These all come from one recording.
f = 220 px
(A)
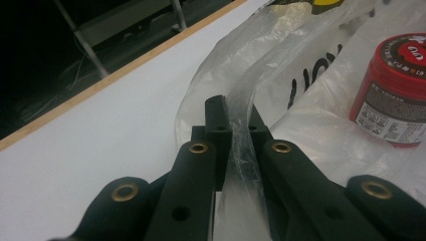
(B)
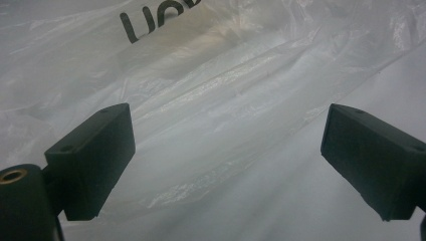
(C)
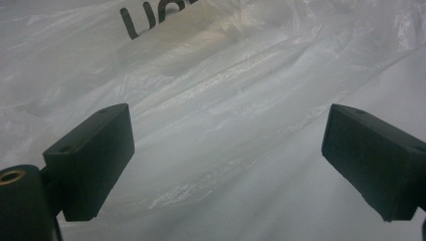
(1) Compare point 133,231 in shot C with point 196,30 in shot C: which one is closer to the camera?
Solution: Point 133,231 in shot C is closer to the camera.
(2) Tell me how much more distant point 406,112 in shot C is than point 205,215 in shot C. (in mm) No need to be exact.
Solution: 34 millimetres more distance.
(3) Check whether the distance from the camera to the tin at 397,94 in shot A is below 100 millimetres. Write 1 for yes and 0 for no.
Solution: 0
